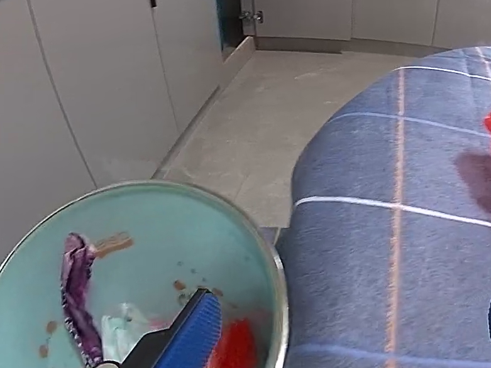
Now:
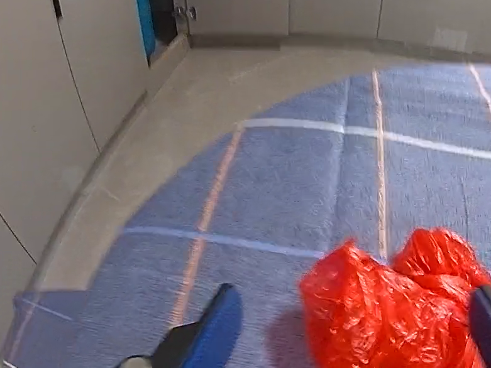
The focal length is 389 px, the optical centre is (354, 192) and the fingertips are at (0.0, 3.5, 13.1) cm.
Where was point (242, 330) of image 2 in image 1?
[442, 161]
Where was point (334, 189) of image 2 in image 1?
[473, 102]
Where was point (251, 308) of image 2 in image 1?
[443, 151]
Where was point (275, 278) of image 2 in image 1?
[452, 139]
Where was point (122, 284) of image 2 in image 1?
[352, 138]
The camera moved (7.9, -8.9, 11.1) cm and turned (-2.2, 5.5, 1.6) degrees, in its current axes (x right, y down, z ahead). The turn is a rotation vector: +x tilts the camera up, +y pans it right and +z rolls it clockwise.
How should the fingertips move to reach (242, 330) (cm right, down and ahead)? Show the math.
In image 1: (442, 161)
Lens distortion: significant, but it mostly cancels in the depth
With the camera's turn undone = (442, 161) rotated by (2.2, -5.5, -1.6) degrees = (403, 145)
Disparity in y = 145 - 330 = -185 px
Pixels from centre = 145 - 192 = -47 px
Depth = (focal length · move down - pixels from centre · move ahead) / disparity = (389 · (-8.9) - (-47) · 11.1) / (-185) = (-3462.1 - (-521.7)) / (-185) = -2940.4 / (-185) = 15.9 cm
Right of the camera ≈ -4.9 cm
Down from the camera ≈ 6.1 cm
From the fingertips = (right, down, depth) - fingertips = (-4.9, 6.1, 15.9) - (0.0, 3.5, 13.1) = (-4.9, 2.6, 2.8) cm
Between the fingers? no
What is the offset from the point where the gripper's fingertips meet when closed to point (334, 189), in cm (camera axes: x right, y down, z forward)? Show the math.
In image 1: (473, 102)
Lens distortion: small
With the camera's turn undone = (473, 102) rotated by (2.2, -5.5, -1.6) degrees = (431, 86)
Disparity in y = 86 - 189 = -103 px
Pixels from centre = 86 - 192 = -106 px
Depth = (focal length · move down - pixels from centre · move ahead) / disparity = (389 · (-8.9) - (-106) · 11.1) / (-103) = (-3462.1 - (-1176.6)) / (-103) = -2285.5 / (-103) = 22.2 cm
Right of the camera = (x - centre x) · depth / focal length = (334 - 354) · 22.2 / 389 = -1.1 cm
Down from the camera = (y - centre y) · depth / focal length = (189 - 192) · 22.2 / 389 = -0.2 cm
From the fingertips = (right, down, depth) - fingertips = (-1.1, -0.2, 22.2) - (0.0, 3.5, 13.1) = (-1.1, -3.7, 9.1) cm
Between the fingers? no
